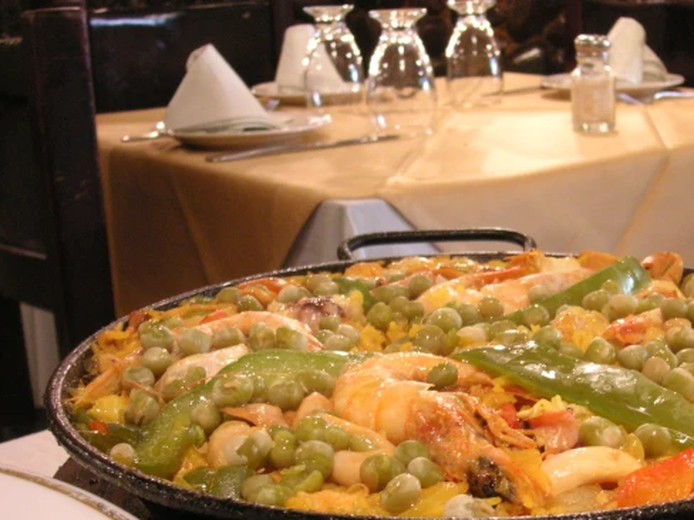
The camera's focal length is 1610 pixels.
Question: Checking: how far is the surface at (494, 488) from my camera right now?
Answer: Depth: 1006 mm.

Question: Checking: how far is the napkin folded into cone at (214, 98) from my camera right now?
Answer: Depth: 1730 mm.

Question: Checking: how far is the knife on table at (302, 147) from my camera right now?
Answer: Depth: 1688 mm.

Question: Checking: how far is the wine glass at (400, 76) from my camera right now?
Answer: Depth: 1832 mm.

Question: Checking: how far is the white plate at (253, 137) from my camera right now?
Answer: Depth: 1705 mm.

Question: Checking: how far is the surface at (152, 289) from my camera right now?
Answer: Depth: 1781 mm.

